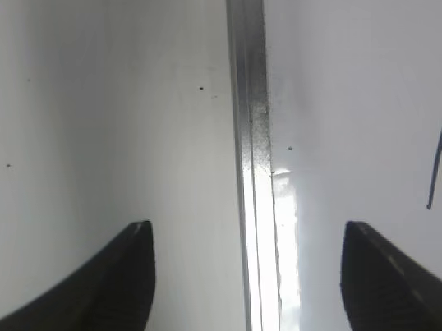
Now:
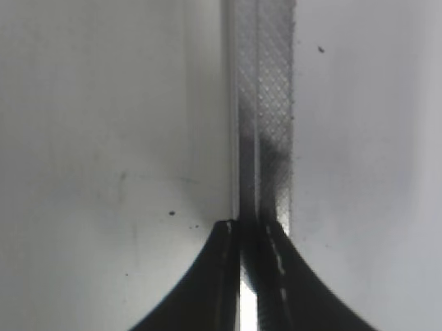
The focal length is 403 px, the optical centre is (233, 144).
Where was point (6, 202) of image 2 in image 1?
[105, 85]
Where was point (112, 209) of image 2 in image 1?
[161, 90]
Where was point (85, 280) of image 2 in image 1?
[147, 132]
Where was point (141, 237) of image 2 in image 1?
[178, 106]
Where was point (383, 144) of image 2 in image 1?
[311, 44]
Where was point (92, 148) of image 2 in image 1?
[150, 54]
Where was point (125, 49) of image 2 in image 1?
out of view
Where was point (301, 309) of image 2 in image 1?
on the gripper
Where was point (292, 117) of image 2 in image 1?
[260, 31]
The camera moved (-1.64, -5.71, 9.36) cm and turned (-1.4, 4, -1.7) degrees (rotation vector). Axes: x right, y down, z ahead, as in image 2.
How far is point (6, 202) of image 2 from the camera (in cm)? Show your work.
Same point in image 1: (105, 85)
Lens distortion: small
With the camera's turn undone = (105, 85) rotated by (1.4, -4, 1.7) degrees = (75, 69)
Disparity in y = 69 − 202 = -133 px
Pixels from centre = 69 − 144 = -75 px
Depth = (focal length × move down − pixels from centre × move ahead) / disparity = (403 × (-5.71) − (-75) × 9.36) / (-133) = (-2301.13 − (-702)) / (-133) = -1599.13 / (-133) = 12.0 cm
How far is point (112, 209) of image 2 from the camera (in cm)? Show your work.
Same point in image 1: (161, 90)
Lens distortion: small
With the camera's turn undone = (161, 90) rotated by (1.4, -4, 1.7) degrees = (133, 76)
Disparity in y = 76 − 209 = -133 px
Pixels from centre = 76 − 144 = -68 px
Depth = (focal length × move down − pixels from centre × move ahead) / disparity = (403 × (-5.71) − (-68) × 9.36) / (-133) = (-2301.13 − (-636.48)) / (-133) = -1664.65 / (-133) = 12.5 cm
